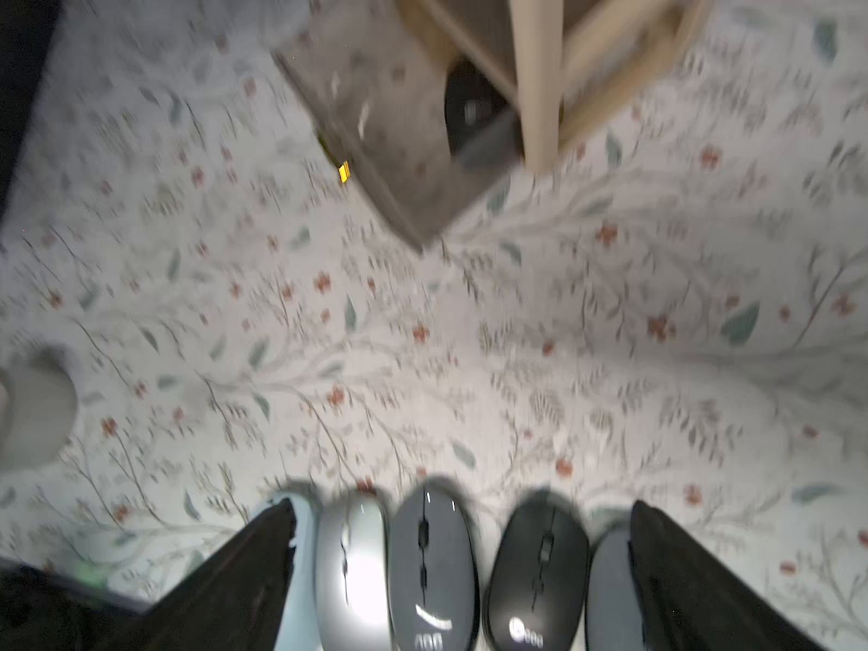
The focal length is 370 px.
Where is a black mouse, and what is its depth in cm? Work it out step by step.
Pixel: (538, 581)
Edge pixels: (492, 570), (586, 590)
Apparent size = √((586 − 492)² + (590 − 570)²) = 96 px
Actual size ≈ 6.0 cm
Depth = focal length × actual size / apparent size = 370 × 6.0 / 96 = 23.1 cm
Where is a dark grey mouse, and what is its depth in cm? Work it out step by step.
Pixel: (433, 577)
Edge pixels: (388, 565), (475, 565)
Apparent size = 475 − 388 = 87 px
Actual size ≈ 6.2 cm
Depth = focal length × actual size / apparent size = 370 × 6.2 / 87 = 26.4 cm
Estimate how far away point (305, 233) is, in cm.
35.2
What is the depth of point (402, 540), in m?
0.26
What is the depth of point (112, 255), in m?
0.41
